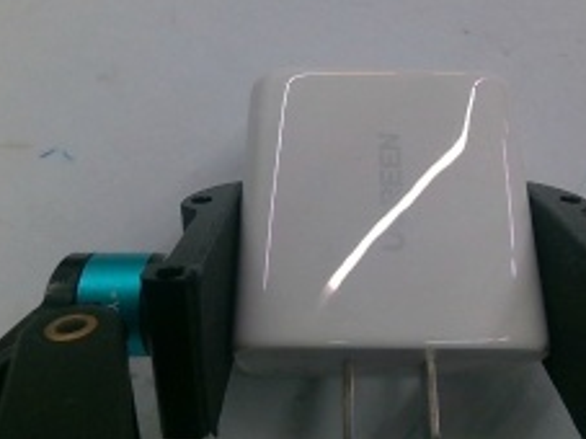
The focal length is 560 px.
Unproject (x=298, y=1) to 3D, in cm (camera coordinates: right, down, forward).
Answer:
(0.1, -5.4, 13.8)

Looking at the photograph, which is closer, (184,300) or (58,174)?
(184,300)

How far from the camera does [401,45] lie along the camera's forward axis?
131mm

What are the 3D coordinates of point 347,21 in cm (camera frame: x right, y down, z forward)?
(1.3, -4.8, 13.5)

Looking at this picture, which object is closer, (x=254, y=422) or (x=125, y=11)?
(x=254, y=422)

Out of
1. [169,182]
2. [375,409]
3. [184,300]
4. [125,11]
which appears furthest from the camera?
[125,11]

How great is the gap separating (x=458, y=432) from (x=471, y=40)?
8.9cm

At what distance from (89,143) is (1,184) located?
1.9cm

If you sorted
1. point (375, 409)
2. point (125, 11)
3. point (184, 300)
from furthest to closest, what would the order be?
1. point (125, 11)
2. point (375, 409)
3. point (184, 300)

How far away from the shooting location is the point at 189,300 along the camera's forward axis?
6.6 cm

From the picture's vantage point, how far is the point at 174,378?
0.069 m

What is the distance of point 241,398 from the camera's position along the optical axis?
10.0 centimetres

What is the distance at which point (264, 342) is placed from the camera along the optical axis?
0.075m

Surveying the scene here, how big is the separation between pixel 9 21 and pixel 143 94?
1.62 inches

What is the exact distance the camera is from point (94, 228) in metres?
0.115

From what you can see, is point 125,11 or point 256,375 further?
point 125,11

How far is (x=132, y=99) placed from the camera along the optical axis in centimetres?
12.8

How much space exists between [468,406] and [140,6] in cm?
11.7

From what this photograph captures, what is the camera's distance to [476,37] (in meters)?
0.132

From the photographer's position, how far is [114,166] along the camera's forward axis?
12.1 cm

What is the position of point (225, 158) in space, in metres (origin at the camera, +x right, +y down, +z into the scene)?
(-0.014, -0.013, 0.120)

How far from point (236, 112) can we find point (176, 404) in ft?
0.236

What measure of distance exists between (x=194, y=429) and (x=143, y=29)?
100 mm
